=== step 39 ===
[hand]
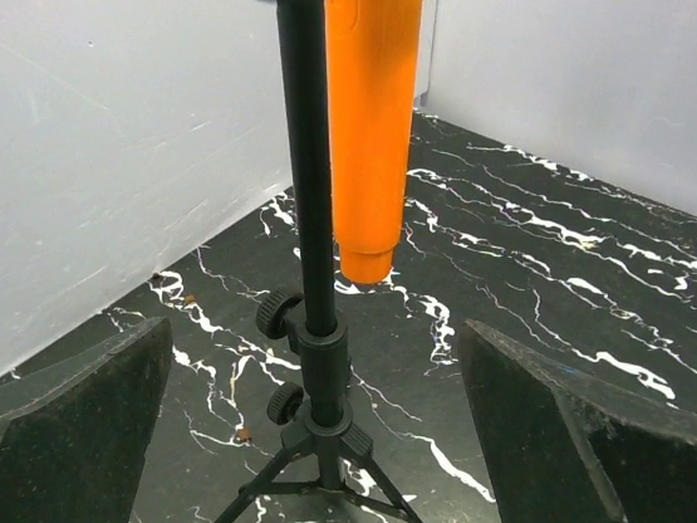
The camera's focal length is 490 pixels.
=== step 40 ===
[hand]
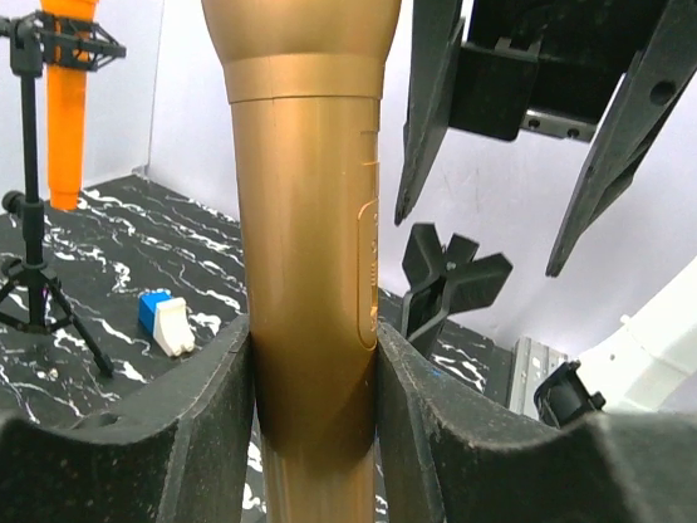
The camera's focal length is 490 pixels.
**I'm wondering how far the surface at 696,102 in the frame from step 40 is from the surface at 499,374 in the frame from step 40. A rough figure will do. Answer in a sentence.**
The surface at 696,102 in the frame from step 40 lies at a distance from the surface at 499,374 in the frame from step 40 of about 16 inches.

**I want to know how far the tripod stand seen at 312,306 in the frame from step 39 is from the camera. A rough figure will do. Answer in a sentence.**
Looking through the camera, the tripod stand seen at 312,306 in the frame from step 39 is about 6 inches away.

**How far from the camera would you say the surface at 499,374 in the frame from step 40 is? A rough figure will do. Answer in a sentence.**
The surface at 499,374 in the frame from step 40 has a depth from the camera of 28 inches.

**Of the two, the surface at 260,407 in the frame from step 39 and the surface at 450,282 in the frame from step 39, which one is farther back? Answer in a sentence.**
Of the surface at 260,407 in the frame from step 39 and the surface at 450,282 in the frame from step 39, the camera is farther from the surface at 450,282 in the frame from step 39.

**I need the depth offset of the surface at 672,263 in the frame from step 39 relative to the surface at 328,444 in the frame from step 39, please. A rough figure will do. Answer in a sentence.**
Compared with the surface at 328,444 in the frame from step 39, the surface at 672,263 in the frame from step 39 is farther from the lens by 8 inches.

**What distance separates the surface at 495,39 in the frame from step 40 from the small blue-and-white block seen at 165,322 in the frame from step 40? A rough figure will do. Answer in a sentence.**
The distance from the surface at 495,39 in the frame from step 40 to the small blue-and-white block seen at 165,322 in the frame from step 40 is 17 inches.

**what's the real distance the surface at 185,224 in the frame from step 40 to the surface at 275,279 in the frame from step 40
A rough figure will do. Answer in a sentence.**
Measured point to point, the surface at 185,224 in the frame from step 40 and the surface at 275,279 in the frame from step 40 are 29 inches apart.

